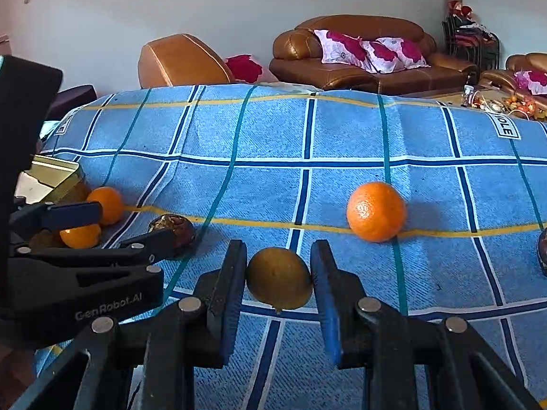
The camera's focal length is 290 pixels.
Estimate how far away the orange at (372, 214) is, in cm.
21.6
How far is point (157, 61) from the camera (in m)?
1.186
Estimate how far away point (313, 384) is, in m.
0.123
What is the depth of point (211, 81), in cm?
115.1
